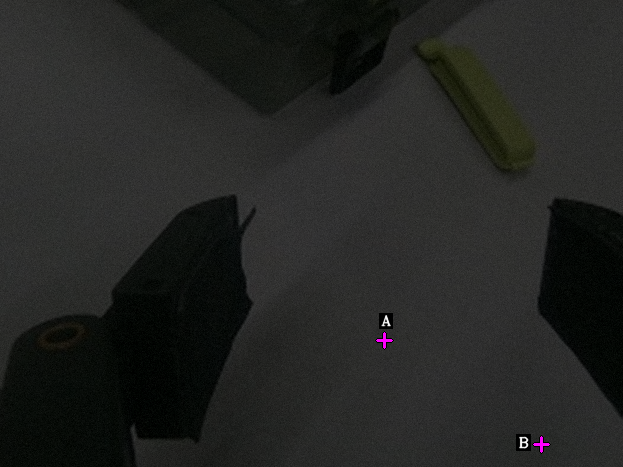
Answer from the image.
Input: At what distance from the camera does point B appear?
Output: 13.5 centimeters
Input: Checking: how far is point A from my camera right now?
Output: 14.1 centimeters
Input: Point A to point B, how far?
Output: 5.0 centimeters
